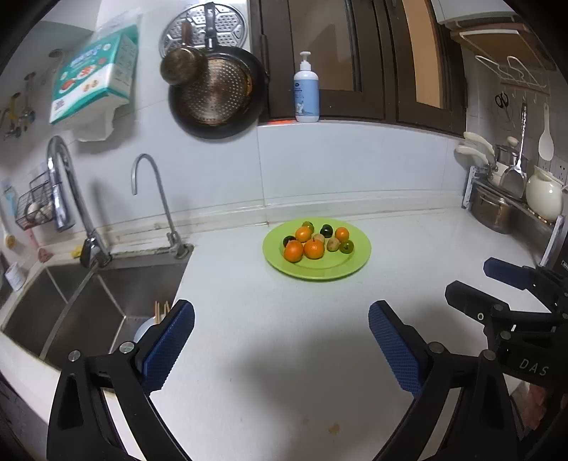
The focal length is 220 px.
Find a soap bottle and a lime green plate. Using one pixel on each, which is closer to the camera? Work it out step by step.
Soap bottle: at (306, 92), depth: about 41.8 cm
Lime green plate: at (320, 270), depth: about 37.7 cm
Comparison: 37.7 < 41.8
Closer: lime green plate
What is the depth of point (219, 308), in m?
0.330
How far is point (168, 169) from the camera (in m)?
0.474
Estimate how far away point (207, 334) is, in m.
0.286
